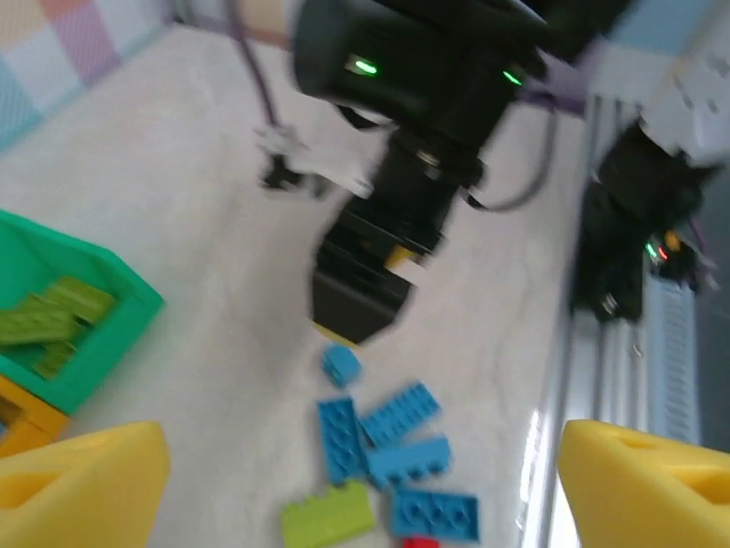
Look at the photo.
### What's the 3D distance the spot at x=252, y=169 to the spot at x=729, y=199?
23.9 inches

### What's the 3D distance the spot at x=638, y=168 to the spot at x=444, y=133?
10.1 inches

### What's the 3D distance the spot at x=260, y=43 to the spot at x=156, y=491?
31.9 inches

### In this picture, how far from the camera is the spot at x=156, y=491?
3.5 inches

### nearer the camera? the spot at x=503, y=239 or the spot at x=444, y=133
the spot at x=444, y=133

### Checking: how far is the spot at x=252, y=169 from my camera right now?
22.5 inches

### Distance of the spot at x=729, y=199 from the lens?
22.1 inches

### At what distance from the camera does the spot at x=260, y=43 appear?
29.8 inches

